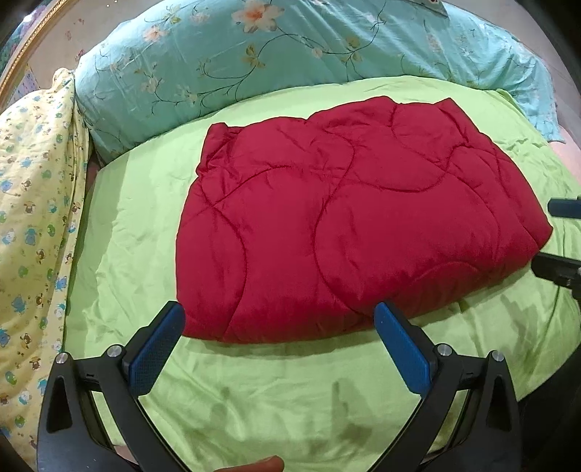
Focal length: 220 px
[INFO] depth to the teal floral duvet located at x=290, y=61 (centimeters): 42
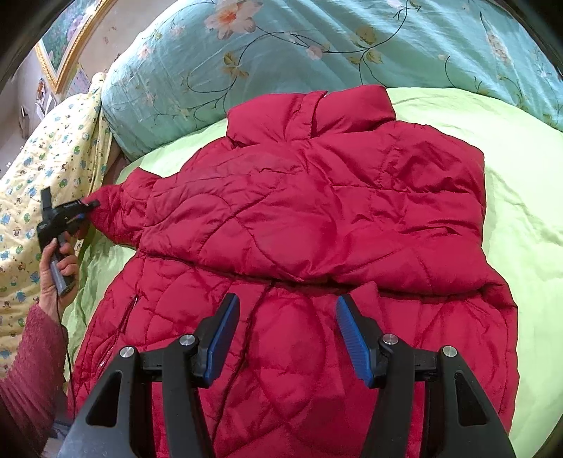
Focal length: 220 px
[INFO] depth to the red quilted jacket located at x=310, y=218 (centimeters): 18
